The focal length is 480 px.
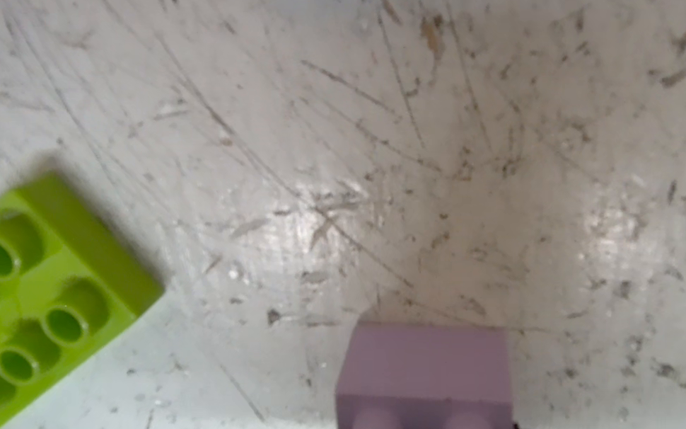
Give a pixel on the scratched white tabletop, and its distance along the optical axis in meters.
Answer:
[390, 149], 0.092 meters

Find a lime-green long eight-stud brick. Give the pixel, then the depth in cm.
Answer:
(8, 312), 11.1 cm

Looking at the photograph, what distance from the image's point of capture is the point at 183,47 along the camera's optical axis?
0.305 feet

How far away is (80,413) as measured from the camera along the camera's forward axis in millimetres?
131

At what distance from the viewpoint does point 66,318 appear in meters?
0.108

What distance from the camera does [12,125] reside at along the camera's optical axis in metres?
0.106

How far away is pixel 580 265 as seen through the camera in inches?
3.60

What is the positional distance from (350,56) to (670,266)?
7.4 centimetres

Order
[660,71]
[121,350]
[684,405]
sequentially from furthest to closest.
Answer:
[121,350], [684,405], [660,71]

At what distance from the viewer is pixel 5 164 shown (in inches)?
4.31

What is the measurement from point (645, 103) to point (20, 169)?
124mm

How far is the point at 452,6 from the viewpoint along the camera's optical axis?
80 millimetres

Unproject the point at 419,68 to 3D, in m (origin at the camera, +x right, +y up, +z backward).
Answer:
(0.015, 0.025, -0.085)

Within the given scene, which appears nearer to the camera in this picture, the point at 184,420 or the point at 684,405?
the point at 684,405

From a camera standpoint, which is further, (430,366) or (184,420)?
(184,420)

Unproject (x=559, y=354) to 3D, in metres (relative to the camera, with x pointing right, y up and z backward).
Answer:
(0.048, -0.029, -0.099)

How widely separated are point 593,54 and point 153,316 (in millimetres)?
106

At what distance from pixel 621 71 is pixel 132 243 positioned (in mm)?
104

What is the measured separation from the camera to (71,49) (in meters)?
0.098
